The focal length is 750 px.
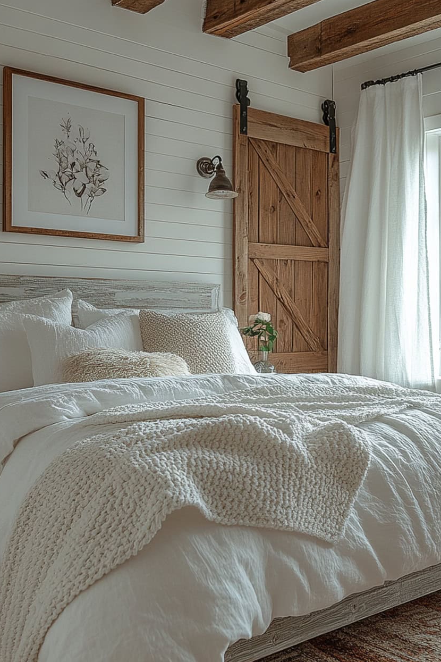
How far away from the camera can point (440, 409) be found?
8.01ft

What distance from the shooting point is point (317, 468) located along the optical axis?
182 cm

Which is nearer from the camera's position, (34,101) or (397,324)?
(34,101)

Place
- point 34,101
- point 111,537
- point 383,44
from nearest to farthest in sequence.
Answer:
point 111,537, point 34,101, point 383,44

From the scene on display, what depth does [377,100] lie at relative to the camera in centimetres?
471

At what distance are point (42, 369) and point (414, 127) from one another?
2.80 m

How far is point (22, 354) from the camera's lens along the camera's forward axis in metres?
3.01

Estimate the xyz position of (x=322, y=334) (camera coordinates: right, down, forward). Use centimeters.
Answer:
(67, 3, 497)

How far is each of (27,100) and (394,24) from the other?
200cm

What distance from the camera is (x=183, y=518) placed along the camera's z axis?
1529 millimetres

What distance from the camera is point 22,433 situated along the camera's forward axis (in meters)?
2.04

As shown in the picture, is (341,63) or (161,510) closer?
(161,510)

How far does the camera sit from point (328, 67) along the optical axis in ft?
16.3

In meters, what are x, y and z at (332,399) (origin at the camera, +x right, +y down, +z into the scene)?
(0.36, 0.22, 2.40)

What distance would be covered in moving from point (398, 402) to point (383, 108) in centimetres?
275

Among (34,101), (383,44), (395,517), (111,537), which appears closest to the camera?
(111,537)

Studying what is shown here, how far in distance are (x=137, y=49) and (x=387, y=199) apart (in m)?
1.72

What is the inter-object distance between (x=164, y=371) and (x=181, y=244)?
1.61 meters

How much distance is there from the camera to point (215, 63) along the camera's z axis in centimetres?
437

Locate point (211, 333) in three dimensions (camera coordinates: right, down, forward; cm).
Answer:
(-4, 1, 343)

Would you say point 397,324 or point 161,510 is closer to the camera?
point 161,510

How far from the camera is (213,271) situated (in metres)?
4.38

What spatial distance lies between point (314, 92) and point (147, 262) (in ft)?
5.74
